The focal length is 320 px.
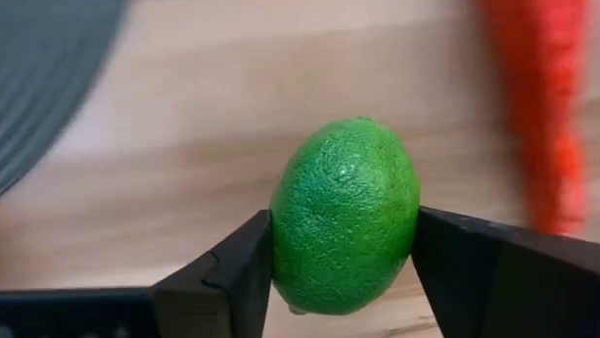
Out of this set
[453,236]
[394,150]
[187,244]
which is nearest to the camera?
[453,236]

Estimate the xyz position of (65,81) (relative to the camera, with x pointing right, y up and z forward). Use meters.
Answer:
(-0.090, 0.033, 0.123)

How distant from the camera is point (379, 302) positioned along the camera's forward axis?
0.156 metres

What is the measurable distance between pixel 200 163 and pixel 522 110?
0.448 ft

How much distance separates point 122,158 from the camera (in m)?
0.133

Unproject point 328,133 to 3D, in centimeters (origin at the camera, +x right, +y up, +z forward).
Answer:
(0.9, 1.1, 9.7)

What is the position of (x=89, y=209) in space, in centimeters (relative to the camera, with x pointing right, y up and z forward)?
(-9.1, -1.7, 13.9)

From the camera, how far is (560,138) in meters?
0.126

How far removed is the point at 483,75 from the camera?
0.419 ft

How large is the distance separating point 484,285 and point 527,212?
0.359ft

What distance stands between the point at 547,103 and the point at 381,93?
0.066 metres

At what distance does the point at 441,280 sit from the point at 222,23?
0.113 metres

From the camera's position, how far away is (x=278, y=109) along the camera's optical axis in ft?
0.424

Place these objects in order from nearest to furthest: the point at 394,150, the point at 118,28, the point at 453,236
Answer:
the point at 453,236
the point at 394,150
the point at 118,28

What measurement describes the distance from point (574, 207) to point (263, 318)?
0.139 meters

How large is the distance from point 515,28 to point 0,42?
0.191 m

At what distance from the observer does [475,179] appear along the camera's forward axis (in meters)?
0.140

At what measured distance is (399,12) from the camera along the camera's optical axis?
0.121m

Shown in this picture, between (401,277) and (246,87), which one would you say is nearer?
(246,87)

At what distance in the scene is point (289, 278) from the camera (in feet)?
0.301

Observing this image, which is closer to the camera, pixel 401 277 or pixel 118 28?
pixel 118 28

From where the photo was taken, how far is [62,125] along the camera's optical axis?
0.128 metres

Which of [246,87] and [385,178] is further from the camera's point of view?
[246,87]
